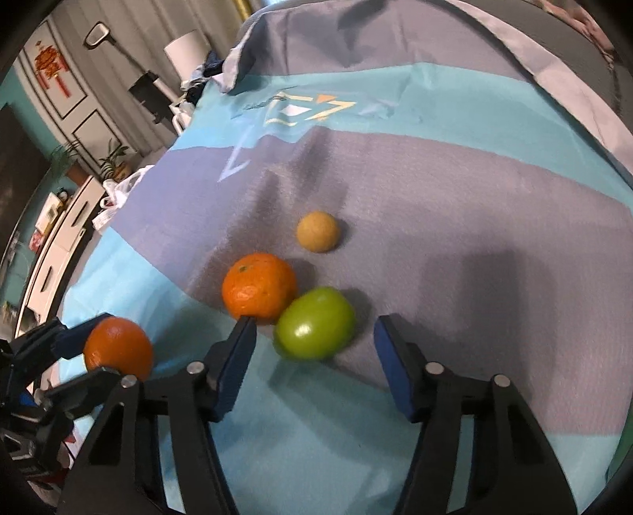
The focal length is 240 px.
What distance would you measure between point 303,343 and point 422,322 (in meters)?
0.063

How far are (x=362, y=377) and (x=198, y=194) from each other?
0.770 feet

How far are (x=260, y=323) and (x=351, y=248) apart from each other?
7.1 cm

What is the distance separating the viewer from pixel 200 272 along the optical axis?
0.140 m

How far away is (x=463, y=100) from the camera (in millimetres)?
209

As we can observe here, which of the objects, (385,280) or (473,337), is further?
(385,280)

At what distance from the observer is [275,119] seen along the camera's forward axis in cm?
24.9

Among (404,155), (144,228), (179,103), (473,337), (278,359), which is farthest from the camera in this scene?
(179,103)

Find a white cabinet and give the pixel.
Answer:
[52, 253]

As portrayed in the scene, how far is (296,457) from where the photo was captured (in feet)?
0.314

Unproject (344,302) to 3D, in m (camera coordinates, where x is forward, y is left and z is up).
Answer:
(0.113, -0.012, -0.020)

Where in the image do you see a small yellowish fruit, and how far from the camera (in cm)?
[318, 232], 14.3 cm

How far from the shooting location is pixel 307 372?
0.121 meters

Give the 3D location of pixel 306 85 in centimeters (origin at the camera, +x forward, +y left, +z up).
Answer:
(33.2, 2.0, 29.1)

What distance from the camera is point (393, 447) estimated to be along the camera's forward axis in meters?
0.088

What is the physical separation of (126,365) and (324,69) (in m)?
0.475

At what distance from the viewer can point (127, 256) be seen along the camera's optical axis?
222mm

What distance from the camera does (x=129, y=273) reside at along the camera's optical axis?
20.4 cm

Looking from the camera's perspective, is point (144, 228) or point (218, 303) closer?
point (218, 303)

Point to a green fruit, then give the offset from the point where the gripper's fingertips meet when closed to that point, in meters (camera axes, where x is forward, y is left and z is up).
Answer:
(314, 323), offset (-0.024, 0.003, 0.008)
